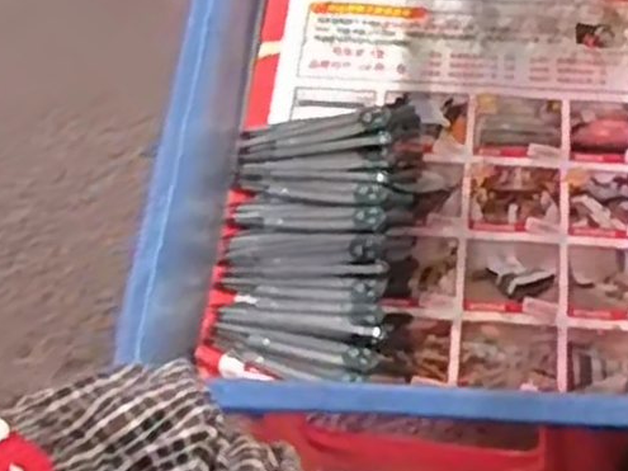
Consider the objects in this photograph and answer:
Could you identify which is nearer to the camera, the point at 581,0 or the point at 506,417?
the point at 506,417

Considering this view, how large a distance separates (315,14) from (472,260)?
0.659 ft

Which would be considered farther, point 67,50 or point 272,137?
point 67,50

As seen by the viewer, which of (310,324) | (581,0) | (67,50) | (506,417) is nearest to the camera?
(506,417)

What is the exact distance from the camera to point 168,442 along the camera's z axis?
1.023 feet

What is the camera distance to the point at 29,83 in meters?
1.19

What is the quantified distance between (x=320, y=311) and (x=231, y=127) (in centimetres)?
13.4

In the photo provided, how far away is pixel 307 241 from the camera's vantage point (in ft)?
1.76

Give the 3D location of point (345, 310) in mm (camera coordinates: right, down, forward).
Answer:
(19, 41, 523)

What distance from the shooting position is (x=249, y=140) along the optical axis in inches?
22.63

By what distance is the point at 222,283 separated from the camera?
0.54 metres

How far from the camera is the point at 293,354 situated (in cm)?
52.0

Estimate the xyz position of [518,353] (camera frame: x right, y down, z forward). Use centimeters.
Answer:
(11.3, 6.4, 50.5)

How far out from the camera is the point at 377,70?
0.58 metres

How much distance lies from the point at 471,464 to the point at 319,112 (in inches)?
14.18

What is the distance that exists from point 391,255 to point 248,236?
86 mm

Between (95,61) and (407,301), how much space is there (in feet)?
2.60

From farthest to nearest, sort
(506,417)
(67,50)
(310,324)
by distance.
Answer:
1. (67,50)
2. (310,324)
3. (506,417)

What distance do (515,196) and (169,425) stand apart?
0.29 metres

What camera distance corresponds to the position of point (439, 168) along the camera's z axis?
552 mm

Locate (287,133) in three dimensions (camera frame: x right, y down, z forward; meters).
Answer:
(-0.015, -0.064, 0.571)

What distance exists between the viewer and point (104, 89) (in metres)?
1.19
